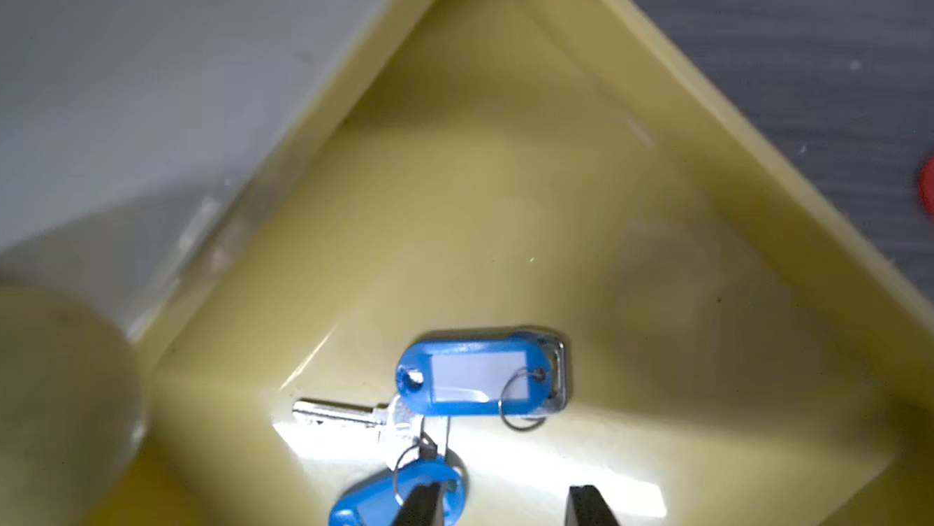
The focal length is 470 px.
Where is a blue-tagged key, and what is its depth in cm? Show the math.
Position in the image: (460, 376)
Edges: (396, 373), (566, 373)
Apparent size = 566 - 396 = 170 px
Physical size ≈ 5.4 cm
Depth = focal length × physical size / apparent size = 470 × 5.4 / 170 = 14.9 cm
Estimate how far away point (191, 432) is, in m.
0.168
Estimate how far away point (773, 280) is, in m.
0.135
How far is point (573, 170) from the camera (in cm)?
14.4
